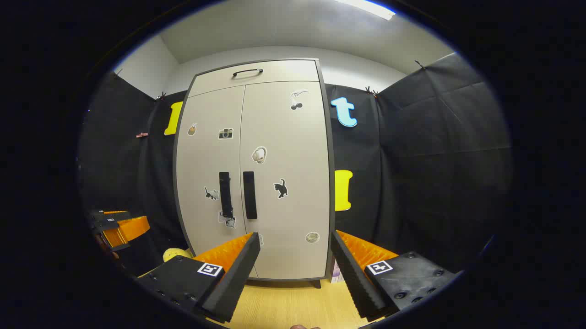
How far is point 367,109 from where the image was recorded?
93.2cm

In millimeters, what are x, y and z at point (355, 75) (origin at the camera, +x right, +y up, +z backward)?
(598, 1015, -1054)

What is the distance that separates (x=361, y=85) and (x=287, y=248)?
147.4 cm

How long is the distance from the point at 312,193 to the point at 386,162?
2.436 ft

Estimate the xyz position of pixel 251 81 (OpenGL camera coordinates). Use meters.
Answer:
(-0.154, 0.352, -0.424)

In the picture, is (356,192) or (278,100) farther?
(356,192)

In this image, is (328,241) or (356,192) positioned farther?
(356,192)

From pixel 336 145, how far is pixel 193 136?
2.579 feet

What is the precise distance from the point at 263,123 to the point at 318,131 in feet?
0.543

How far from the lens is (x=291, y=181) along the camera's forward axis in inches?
15.97

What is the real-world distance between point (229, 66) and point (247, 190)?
594 millimetres

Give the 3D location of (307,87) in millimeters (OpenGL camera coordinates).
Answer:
(47, 307, -423)

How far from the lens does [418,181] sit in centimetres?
56.8

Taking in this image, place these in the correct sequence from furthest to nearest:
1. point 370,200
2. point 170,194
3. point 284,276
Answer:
point 370,200 → point 170,194 → point 284,276

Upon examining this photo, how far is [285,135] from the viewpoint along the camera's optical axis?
41.2cm

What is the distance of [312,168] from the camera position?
1.337 ft

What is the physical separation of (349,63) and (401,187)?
1.439 m

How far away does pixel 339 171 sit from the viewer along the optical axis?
34.56 inches

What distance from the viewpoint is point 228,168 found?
0.404 metres

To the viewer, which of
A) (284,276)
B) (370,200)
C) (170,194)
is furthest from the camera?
(370,200)

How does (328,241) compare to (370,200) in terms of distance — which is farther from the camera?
(370,200)

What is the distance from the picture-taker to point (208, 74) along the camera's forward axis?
0.432m

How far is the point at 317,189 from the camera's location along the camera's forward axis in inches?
15.93
